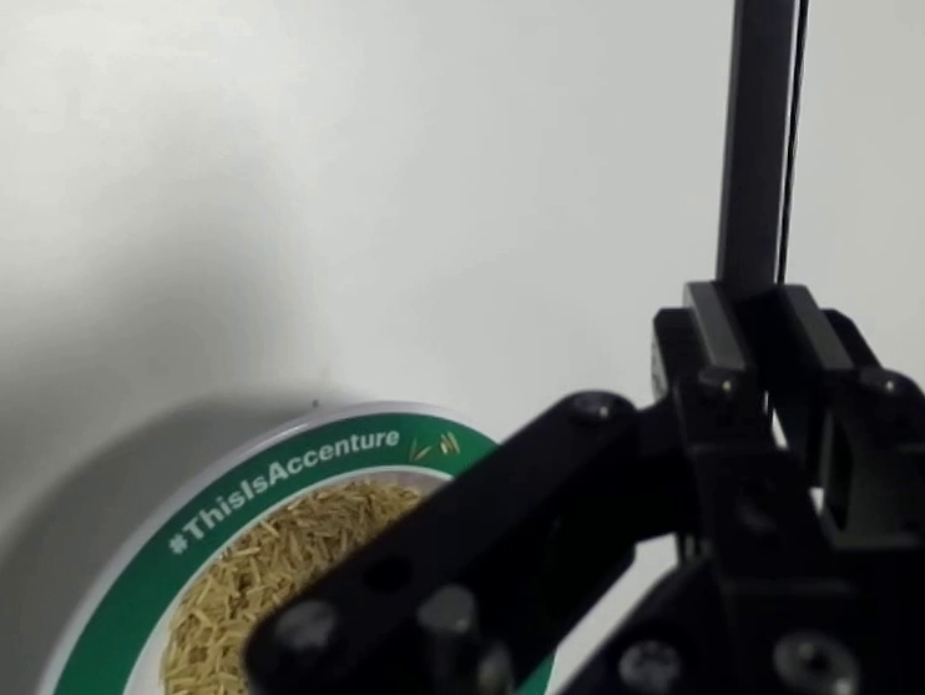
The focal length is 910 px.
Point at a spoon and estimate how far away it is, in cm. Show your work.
Position in the image: (757, 140)
Opposite edges: (726, 138), (789, 142)
Span in pixels = sqrt((789 - 726)^2 + (142 - 138)^2) = 63 px
Real span: about 1.1 cm
Distance = focal length * real span / span in pixels = 910 * 1.1 / 63 = 15.9 cm
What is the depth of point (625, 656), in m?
0.085
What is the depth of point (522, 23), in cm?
35.0
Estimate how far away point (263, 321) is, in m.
0.292
